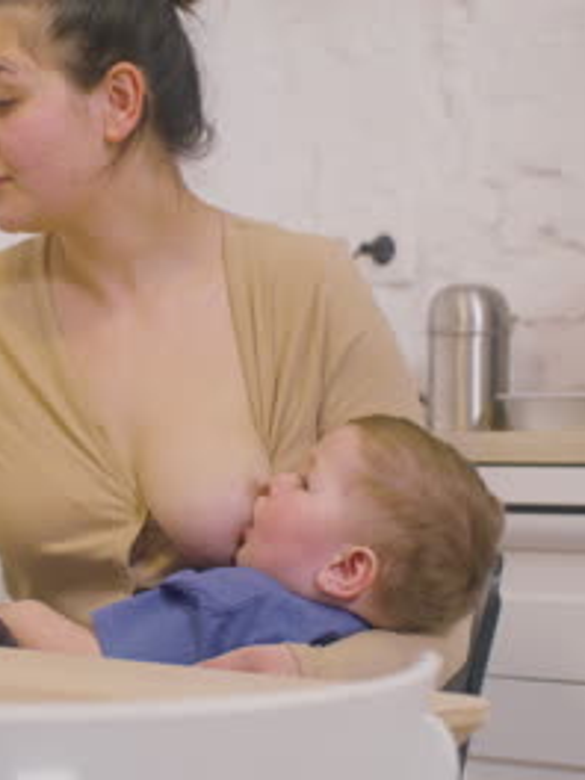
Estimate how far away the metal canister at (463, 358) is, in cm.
264.6
